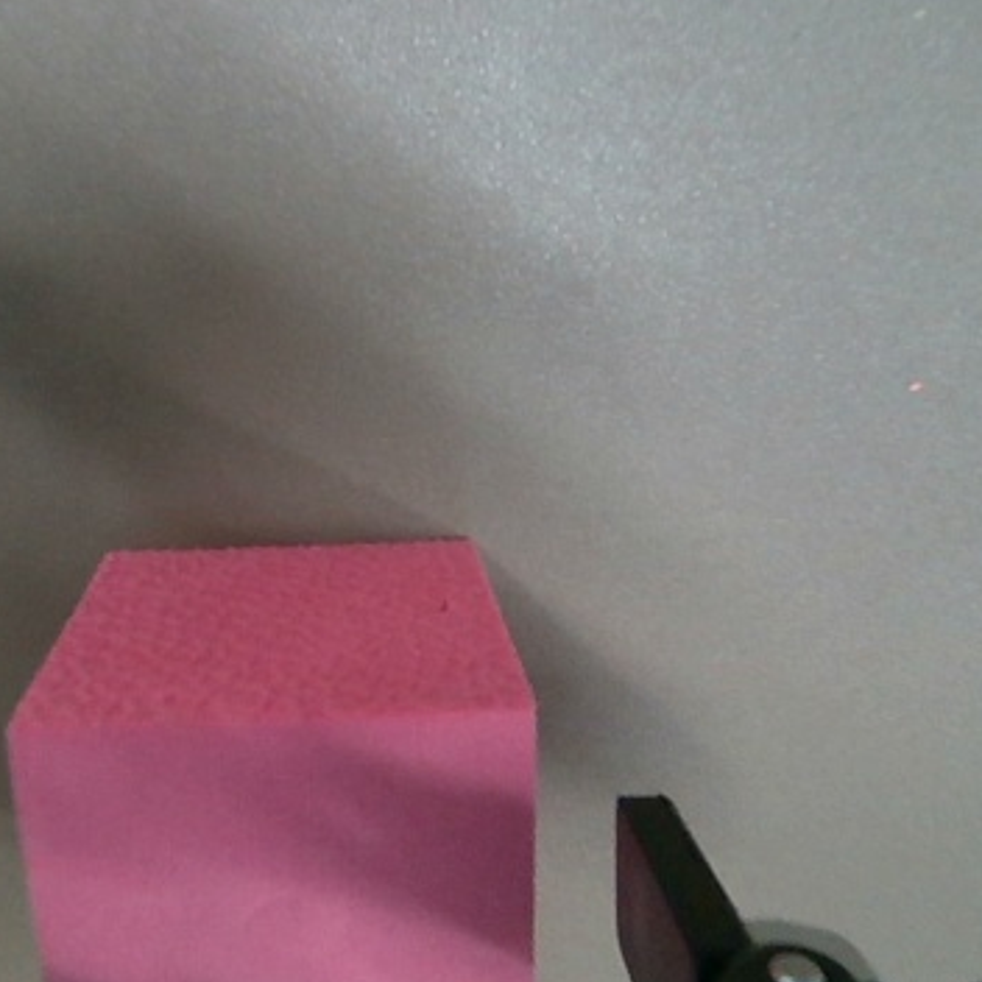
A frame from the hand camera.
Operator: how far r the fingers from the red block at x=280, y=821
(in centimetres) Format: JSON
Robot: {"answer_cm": 4.7}
